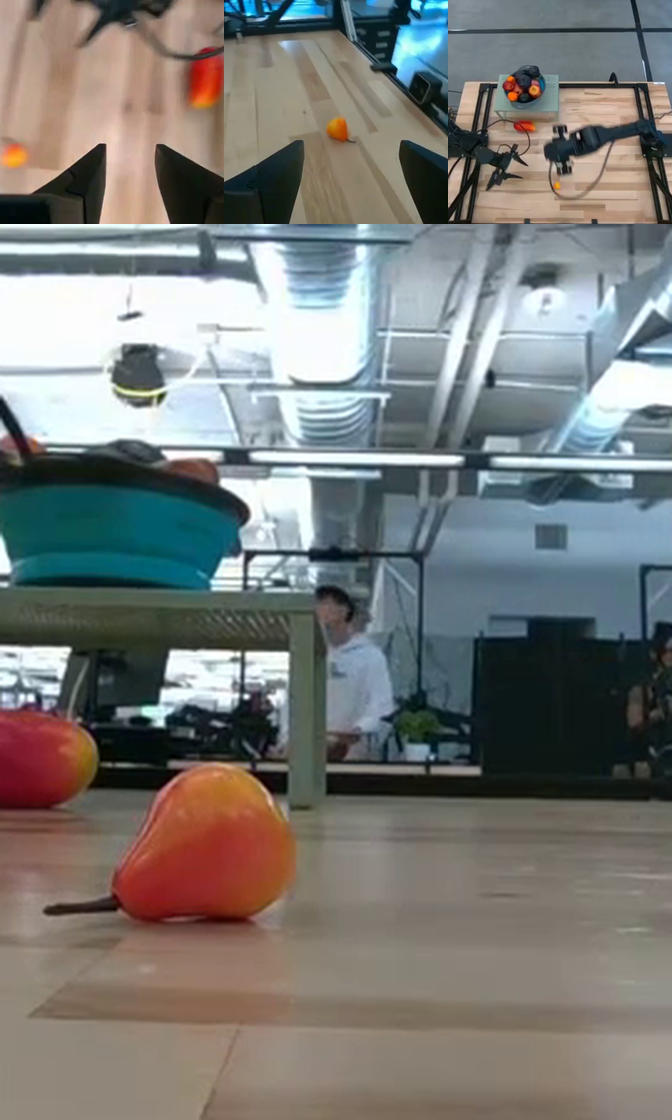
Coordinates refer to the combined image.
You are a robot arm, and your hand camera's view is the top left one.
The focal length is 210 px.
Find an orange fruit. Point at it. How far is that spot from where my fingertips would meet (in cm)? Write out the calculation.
Where the fingertips would meet: at (132, 153), depth ≈ 10.9 cm
Orange fruit: at (13, 155), depth ≈ 30.2 cm
Forward = object depth - fingertip depth = 30.2 - 10.9 = 19.3 cm
Right of the fingertips ≈ -15.4 cm
Down from the fingertips ≈ 3.6 cm
Distance = √(forward² + right² + down²) = √(19.3² + (-15.4)² + 3.6²) = 25.0 cm
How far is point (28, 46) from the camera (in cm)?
34.1
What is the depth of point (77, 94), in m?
0.348
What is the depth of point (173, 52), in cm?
40.8
